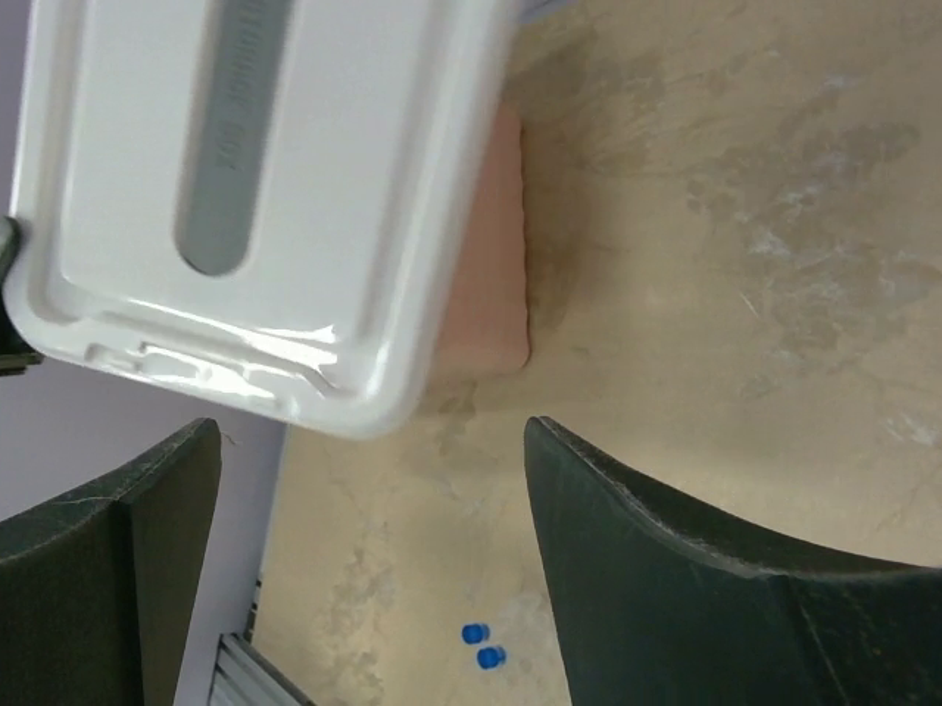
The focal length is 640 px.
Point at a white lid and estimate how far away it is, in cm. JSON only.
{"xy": [255, 131], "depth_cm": 28.7}
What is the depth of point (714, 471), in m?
0.395
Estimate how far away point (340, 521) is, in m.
0.688
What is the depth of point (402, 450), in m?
0.629
